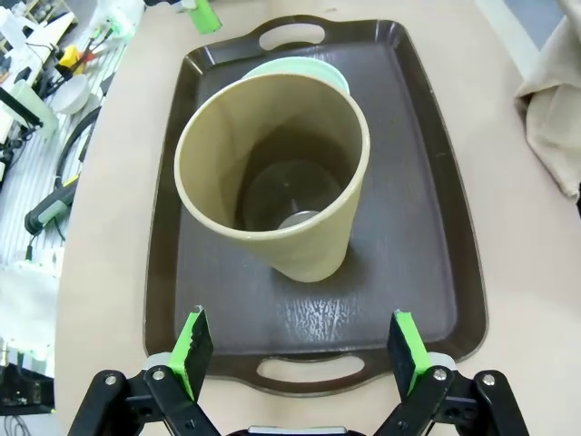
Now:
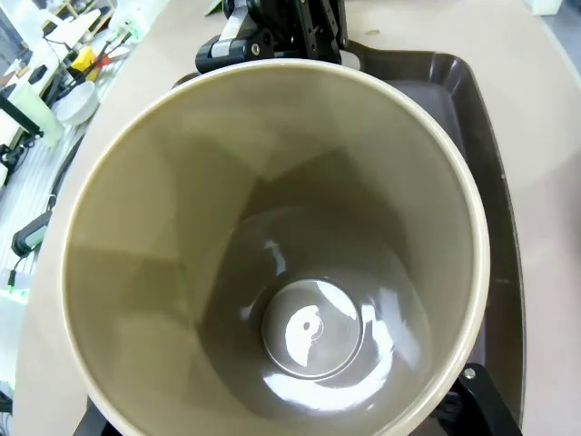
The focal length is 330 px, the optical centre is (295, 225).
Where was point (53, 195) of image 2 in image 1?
[58, 177]
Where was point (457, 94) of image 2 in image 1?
[398, 47]
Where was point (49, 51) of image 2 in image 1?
[30, 54]
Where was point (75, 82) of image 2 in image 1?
[63, 78]
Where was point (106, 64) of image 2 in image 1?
[91, 59]
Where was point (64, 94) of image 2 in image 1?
[53, 90]
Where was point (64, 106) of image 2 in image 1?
[59, 99]
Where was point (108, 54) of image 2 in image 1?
[92, 51]
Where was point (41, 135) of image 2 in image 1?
[41, 126]
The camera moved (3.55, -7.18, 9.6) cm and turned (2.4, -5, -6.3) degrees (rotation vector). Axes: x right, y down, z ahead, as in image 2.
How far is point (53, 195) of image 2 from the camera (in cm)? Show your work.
Same point in image 1: (58, 177)
Lens distortion: too large to triangulate
Depth ~ 52.9 cm
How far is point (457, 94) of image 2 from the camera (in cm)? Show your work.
Same point in image 1: (398, 47)
Lens distortion: too large to triangulate
Depth ~ 24.6 cm
